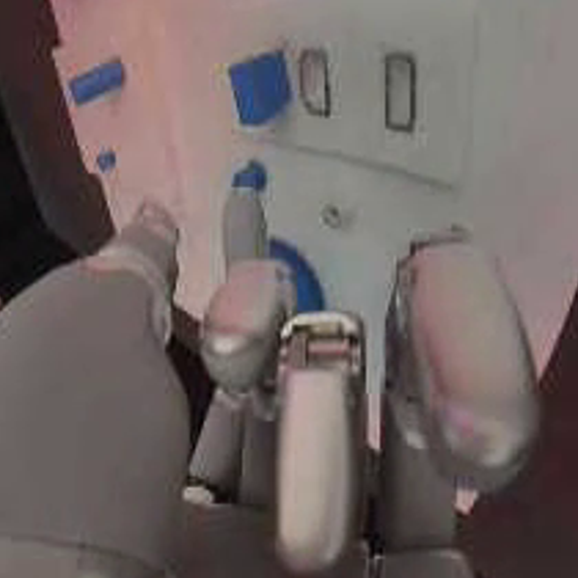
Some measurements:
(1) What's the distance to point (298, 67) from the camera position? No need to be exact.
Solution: 16 cm
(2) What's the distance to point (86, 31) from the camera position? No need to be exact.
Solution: 23 cm
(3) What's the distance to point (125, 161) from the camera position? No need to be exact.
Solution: 28 cm
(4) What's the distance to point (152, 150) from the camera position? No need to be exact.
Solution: 25 cm
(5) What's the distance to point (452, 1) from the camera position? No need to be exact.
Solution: 11 cm
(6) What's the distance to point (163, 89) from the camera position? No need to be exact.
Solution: 22 cm
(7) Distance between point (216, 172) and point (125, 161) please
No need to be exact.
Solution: 10 cm
